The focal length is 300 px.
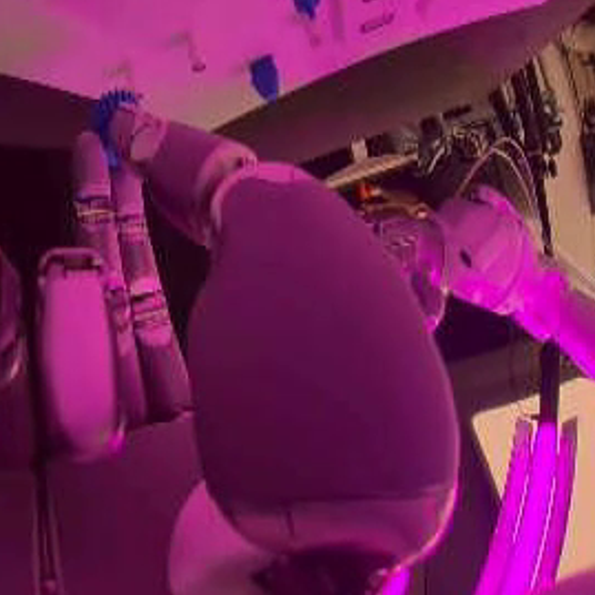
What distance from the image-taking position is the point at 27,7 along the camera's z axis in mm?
61

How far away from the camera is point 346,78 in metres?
0.282

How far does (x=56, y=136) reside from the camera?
172 millimetres

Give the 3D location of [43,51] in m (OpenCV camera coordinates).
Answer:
(-0.119, -0.098, 0.088)

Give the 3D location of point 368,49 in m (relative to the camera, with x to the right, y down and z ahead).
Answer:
(0.072, -0.164, 0.225)

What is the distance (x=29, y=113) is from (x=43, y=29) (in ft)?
0.281

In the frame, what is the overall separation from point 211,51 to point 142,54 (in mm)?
46

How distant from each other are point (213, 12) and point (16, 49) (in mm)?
106

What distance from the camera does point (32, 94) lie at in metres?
0.111

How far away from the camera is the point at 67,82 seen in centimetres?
11.9

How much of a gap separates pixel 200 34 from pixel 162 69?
36 mm

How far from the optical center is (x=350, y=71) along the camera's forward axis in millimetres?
269

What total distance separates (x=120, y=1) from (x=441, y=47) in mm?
306

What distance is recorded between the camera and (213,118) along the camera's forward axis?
0.866 ft

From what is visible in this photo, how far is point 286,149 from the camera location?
50.1cm

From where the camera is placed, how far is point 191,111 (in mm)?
230

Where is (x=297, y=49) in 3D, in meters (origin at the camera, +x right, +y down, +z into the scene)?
(0.009, -0.147, 0.197)
